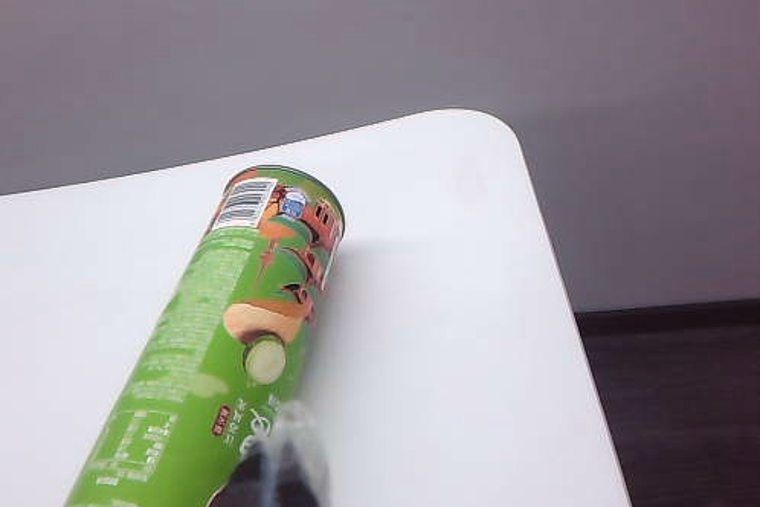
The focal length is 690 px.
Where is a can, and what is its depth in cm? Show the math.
Position in the image: (220, 361)
Opposite edges: (143, 351), (274, 417)
Apparent span = sqrt((274 - 143)^2 + (417 - 351)^2) = 147 px
Real span: about 5.9 cm
Depth = focal length * real span / apparent span = 690 * 5.9 / 147 = 27.7 cm
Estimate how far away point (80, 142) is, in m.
0.894
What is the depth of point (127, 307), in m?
0.396
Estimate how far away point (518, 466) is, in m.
0.284
